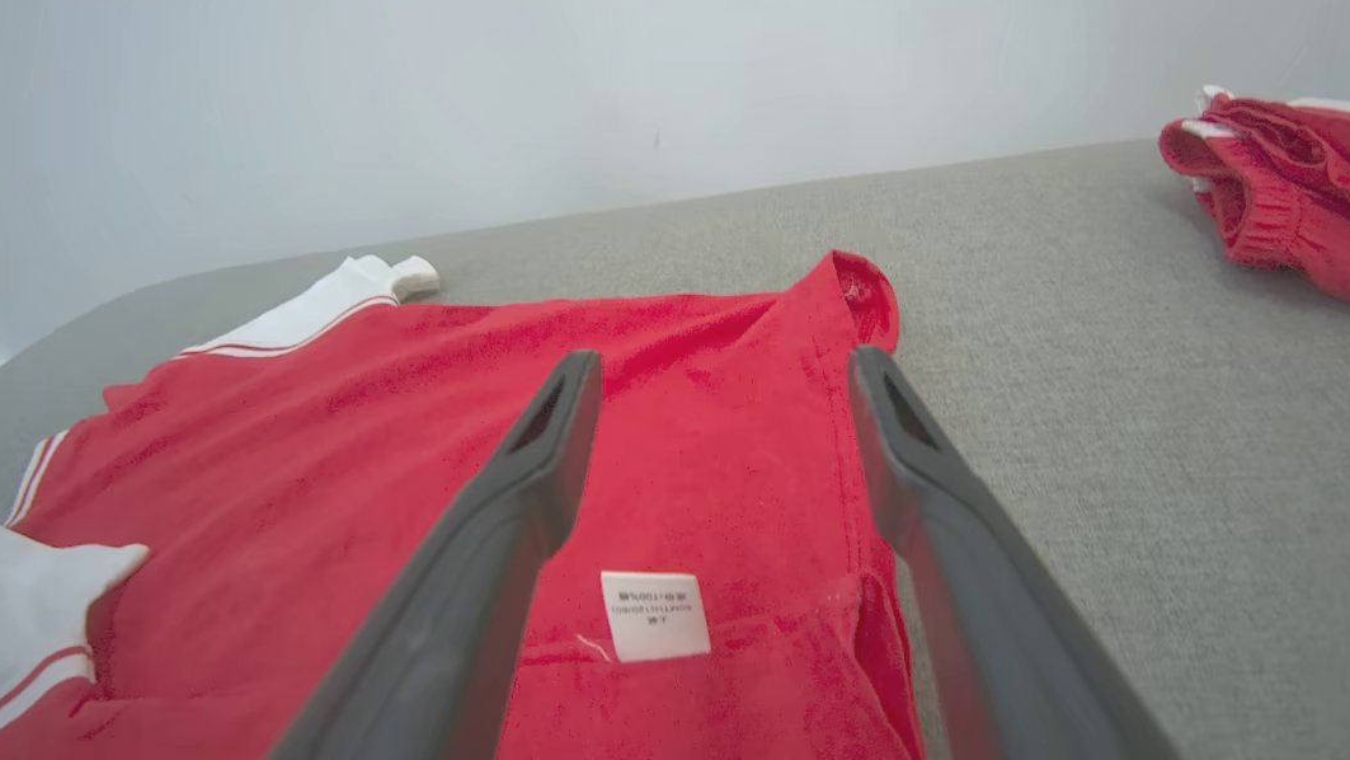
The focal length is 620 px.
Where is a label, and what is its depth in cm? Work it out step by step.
Pixel: (650, 599)
Opposite edges: (609, 617), (701, 607)
Apparent size = √((701 − 609)² + (617 − 607)²) = 93 px
Physical size ≈ 2.5 cm
Distance = focal length × physical size / apparent size = 620 × 2.5 / 93 = 16.7 cm
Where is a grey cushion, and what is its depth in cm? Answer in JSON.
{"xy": [1266, 456], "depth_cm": 20.0}
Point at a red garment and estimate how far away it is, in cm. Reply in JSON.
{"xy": [1345, 198], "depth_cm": 22.9}
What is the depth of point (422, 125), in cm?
64.7
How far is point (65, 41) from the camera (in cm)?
62.5
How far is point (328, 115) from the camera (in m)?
0.650
